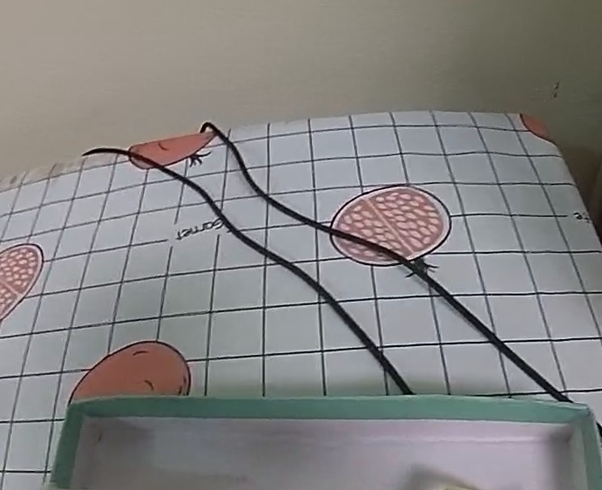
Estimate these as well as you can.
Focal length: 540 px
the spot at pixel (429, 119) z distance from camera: 370 millimeters
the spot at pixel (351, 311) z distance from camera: 269 millimeters
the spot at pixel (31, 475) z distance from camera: 230 millimeters
